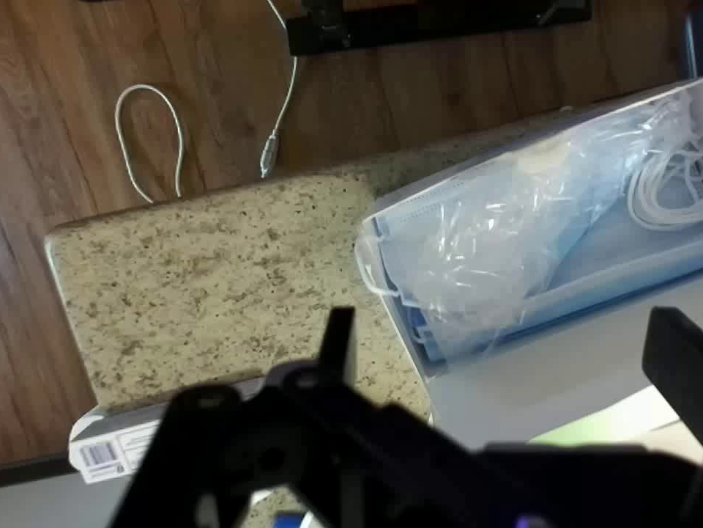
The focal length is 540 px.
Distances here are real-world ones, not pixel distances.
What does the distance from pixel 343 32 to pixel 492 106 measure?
74.1 centimetres

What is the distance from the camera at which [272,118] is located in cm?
115.9

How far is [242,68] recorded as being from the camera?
1.142 meters

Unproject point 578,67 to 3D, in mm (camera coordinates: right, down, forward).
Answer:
(471, -407, 1078)

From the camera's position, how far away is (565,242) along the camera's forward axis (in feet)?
0.910

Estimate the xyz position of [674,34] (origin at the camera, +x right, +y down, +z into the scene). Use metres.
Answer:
(0.662, -0.472, 1.050)

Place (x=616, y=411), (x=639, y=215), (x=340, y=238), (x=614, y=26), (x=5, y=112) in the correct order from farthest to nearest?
(x=5, y=112) > (x=614, y=26) > (x=340, y=238) > (x=639, y=215) > (x=616, y=411)

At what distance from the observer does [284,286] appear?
1.293 feet

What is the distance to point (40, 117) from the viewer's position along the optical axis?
1202mm

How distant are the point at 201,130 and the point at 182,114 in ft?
0.161

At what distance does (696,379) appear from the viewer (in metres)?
0.126

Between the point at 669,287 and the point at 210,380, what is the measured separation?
32.1 cm

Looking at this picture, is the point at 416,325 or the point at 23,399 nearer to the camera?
the point at 416,325

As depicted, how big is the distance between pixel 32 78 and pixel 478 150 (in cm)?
116.1

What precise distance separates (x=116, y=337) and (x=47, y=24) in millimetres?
1010

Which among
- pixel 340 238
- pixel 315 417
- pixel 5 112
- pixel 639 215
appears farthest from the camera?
pixel 5 112

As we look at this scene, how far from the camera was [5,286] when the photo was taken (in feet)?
4.277

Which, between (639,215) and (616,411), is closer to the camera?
(616,411)

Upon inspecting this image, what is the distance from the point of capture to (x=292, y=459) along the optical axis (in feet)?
0.383

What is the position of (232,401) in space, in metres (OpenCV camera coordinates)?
(-0.023, 0.027, 0.109)

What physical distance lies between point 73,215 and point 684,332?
1318 mm

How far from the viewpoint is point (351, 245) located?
1.225 feet

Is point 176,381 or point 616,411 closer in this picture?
point 616,411
